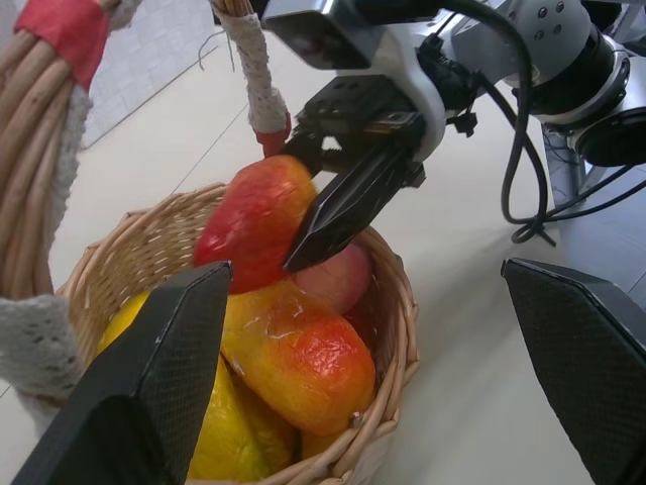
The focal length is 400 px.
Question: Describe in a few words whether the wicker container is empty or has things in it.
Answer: It has things in it.

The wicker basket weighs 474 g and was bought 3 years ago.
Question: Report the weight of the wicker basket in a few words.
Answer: 474 g

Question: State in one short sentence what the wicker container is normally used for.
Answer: It is used for holding and carrying things.

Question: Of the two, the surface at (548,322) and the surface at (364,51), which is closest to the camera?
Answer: The surface at (548,322) is the nearer one.

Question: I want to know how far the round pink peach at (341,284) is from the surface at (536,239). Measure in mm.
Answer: Approximately 228 millimeters.

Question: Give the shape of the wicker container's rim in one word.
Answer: Round

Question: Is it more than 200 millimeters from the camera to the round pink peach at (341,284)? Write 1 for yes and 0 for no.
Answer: 1

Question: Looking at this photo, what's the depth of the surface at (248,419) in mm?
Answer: 201 millimeters, roughly.

